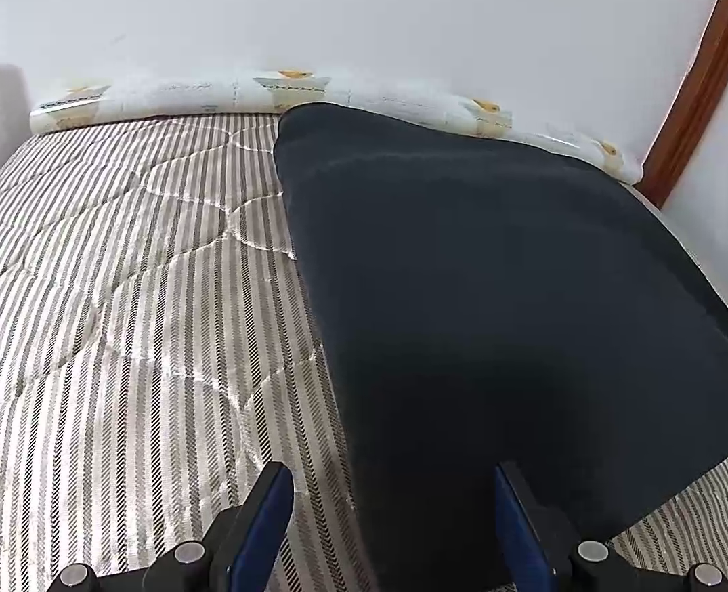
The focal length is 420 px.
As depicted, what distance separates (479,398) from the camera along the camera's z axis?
134 millimetres

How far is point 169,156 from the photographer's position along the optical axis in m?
0.343

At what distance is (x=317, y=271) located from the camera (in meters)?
0.181

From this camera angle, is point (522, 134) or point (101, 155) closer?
point (101, 155)

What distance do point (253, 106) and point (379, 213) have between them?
0.316 metres

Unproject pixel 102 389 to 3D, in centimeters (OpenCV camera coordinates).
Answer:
(-12.5, 4.0, 16.7)

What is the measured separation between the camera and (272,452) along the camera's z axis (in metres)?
0.164

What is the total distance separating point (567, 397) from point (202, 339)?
6.69 inches

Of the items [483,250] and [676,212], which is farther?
[676,212]

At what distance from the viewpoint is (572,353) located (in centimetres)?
14.8

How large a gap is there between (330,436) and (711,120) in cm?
88.9

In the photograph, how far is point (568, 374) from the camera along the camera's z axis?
14.3cm

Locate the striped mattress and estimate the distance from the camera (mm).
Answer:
(79, 334), 188 mm

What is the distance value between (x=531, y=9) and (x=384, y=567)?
602mm

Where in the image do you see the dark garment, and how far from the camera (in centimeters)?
(499, 314), 15.9 centimeters

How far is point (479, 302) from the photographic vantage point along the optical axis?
0.537ft

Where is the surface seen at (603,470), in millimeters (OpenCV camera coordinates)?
(87, 61, 123)

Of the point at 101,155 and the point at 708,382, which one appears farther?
the point at 101,155

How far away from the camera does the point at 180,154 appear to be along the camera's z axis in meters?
0.348
